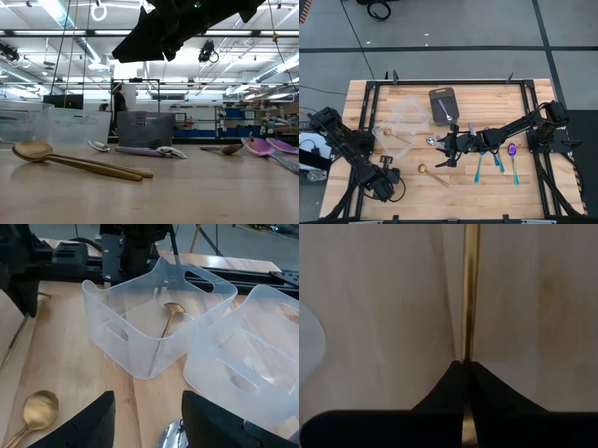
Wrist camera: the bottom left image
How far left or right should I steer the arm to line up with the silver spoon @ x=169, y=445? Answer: 3.1 centimeters right
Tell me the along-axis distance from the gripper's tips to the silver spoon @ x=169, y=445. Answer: around 10.4 centimeters
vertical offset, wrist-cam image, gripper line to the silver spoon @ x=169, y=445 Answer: 11.5 centimeters down
